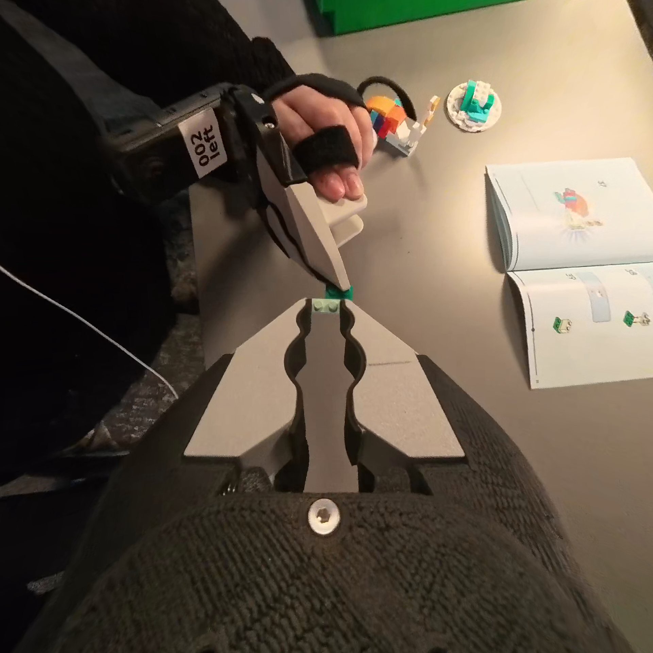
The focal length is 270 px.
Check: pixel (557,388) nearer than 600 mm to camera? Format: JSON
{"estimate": true}
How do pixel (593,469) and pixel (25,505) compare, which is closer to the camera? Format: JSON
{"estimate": "pixel (593,469)"}
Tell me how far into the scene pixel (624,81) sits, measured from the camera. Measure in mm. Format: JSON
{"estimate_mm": 334}
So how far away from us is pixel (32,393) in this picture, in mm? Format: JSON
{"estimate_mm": 255}
